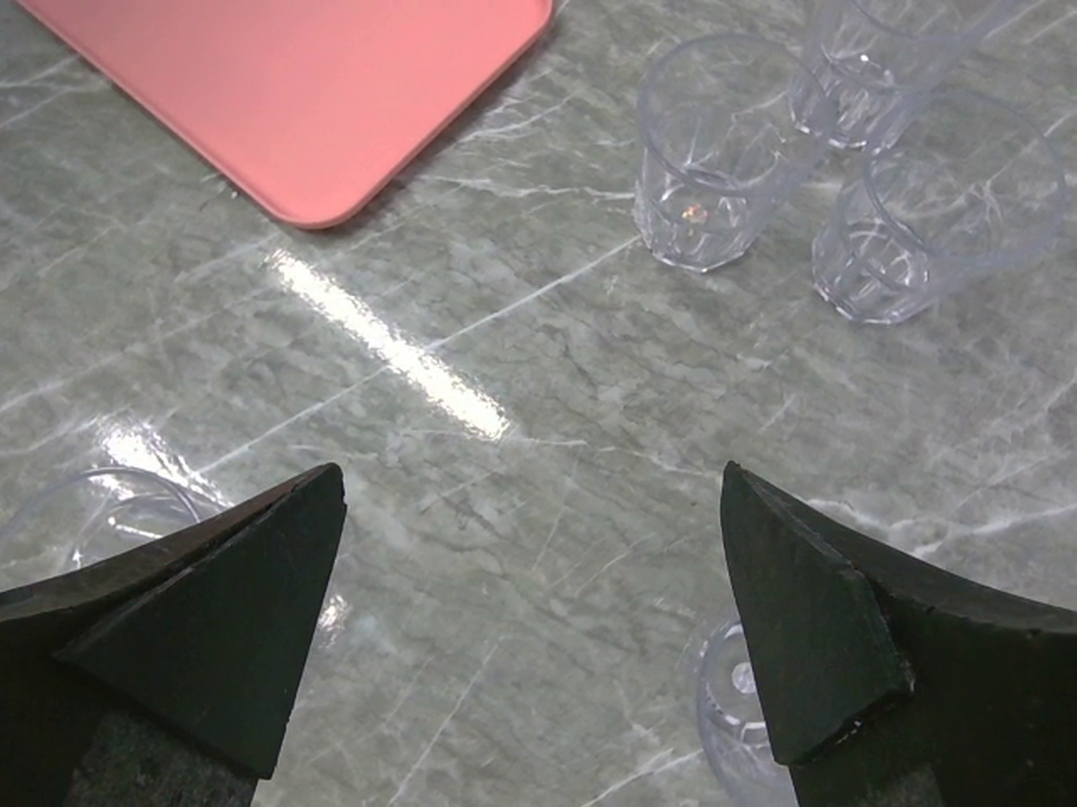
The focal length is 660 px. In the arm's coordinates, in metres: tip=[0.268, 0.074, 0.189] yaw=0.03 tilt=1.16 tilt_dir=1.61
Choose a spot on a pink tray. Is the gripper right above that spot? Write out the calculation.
Pink tray: at (308, 100)
Where the gripper would land: (549, 543)
Gap right in the image ≈ -0.144 m
Gap up in the image ≈ 0.257 m
Image right, in the arm's axes = (cos(yaw), sin(yaw)) = (cos(0.03), sin(0.03)) = (1.000, 0.030)
Image up, in the arm's axes = (-sin(yaw), cos(yaw)) = (-0.030, 1.000)
Move = gap right × image right + gap up × image up = -0.144 × (1.000, 0.030) + 0.257 × (-0.030, 1.000) = (-0.152, 0.253) m
New position = tip + move = (0.268, 0.074) + (-0.152, 0.253) = (0.116, 0.327) m
Length of the move = √((-0.152)² + 0.253²) = 0.295 m
Lined up (within 0.02 m)? 0.295 ≥ 0.02, so no
